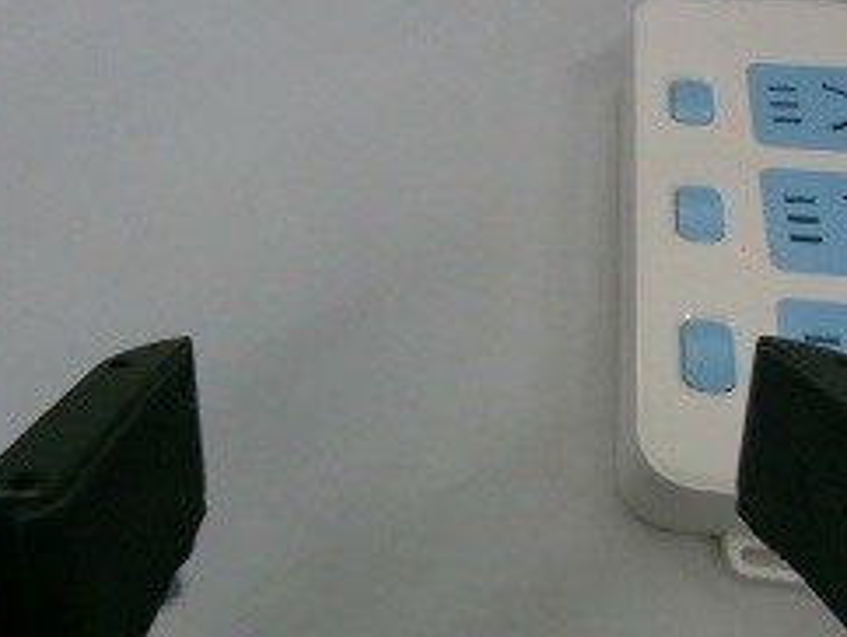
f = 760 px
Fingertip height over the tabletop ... 8.0 centimeters
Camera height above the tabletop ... 18.0 centimeters
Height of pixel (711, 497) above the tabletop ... 2.1 centimeters
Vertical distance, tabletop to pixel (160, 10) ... 0.0 centimeters
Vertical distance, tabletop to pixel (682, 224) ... 2.8 centimeters
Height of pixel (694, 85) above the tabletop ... 2.9 centimeters
